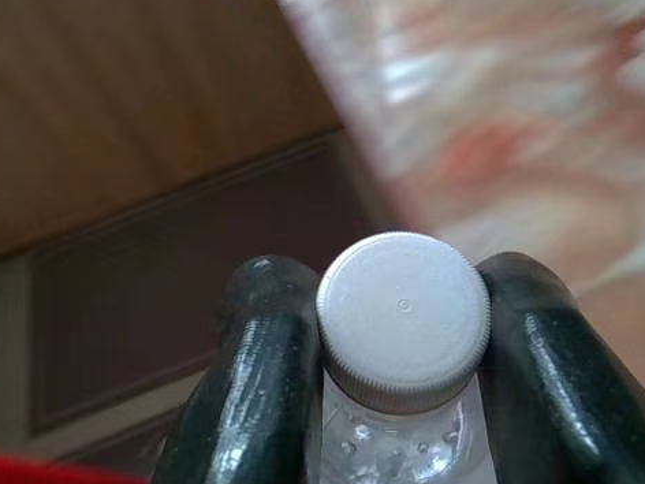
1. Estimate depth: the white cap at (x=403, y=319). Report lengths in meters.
around 0.082 m
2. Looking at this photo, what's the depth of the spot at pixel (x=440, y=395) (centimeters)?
around 8.0 cm
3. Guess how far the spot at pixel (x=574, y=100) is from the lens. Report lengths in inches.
around 10.6 in
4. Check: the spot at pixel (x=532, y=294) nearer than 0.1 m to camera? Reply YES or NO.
YES
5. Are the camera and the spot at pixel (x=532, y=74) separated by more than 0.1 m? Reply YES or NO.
YES
